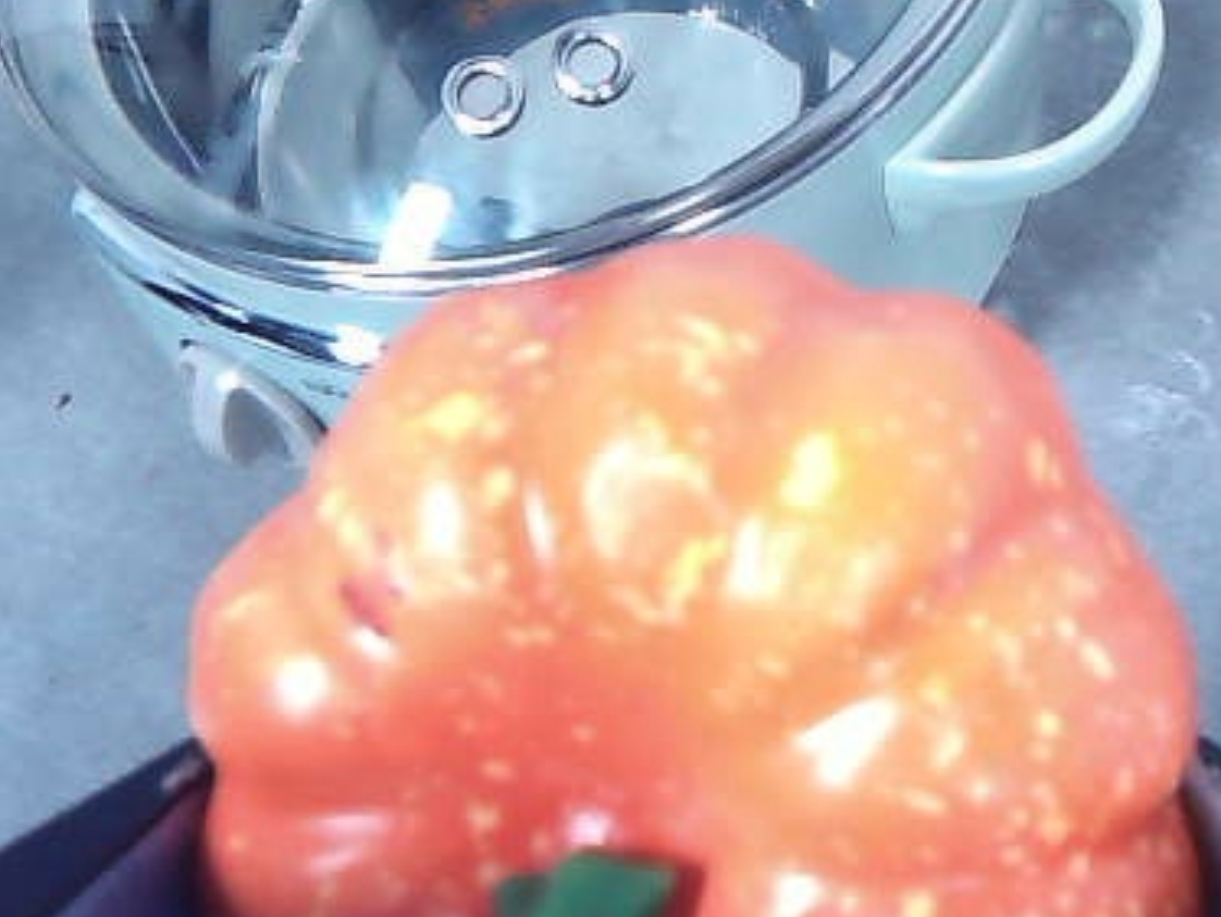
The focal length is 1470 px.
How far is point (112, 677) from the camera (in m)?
0.414
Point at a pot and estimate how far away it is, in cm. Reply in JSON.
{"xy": [941, 187], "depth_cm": 30.1}
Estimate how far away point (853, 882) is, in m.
0.090
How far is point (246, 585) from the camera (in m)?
0.102
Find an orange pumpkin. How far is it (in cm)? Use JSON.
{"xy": [706, 641], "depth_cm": 9.1}
